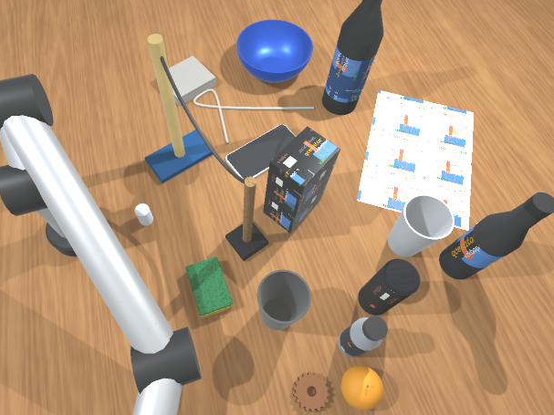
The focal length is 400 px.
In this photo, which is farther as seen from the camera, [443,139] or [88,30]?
[88,30]

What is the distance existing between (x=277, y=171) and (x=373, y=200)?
0.850ft

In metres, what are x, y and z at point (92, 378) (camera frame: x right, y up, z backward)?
(-0.280, -0.259, -0.591)

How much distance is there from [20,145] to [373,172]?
61.2 centimetres

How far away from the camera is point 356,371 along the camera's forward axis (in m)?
0.59

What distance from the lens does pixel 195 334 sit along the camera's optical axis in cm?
63.5

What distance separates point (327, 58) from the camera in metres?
0.95

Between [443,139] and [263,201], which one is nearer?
[263,201]

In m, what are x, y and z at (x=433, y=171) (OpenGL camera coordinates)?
(0.311, 0.072, -0.821)

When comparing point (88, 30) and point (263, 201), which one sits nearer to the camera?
point (263, 201)

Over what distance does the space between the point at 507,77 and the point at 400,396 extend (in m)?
0.76

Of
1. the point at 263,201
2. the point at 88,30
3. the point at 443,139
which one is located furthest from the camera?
the point at 88,30

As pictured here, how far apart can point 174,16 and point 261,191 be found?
0.54m

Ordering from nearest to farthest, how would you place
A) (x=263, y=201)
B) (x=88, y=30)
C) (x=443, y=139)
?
(x=263, y=201)
(x=443, y=139)
(x=88, y=30)

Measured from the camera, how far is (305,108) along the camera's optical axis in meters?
0.86

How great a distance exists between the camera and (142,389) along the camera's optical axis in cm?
50.6

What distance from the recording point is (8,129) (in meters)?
0.50

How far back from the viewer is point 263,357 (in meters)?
0.63

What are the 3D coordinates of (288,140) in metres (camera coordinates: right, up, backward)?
(0.024, 0.137, -0.816)

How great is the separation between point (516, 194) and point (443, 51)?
39.9 centimetres

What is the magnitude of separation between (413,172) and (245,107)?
0.37 meters

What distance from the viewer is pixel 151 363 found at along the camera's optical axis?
0.51m

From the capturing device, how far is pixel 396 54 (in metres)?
0.97
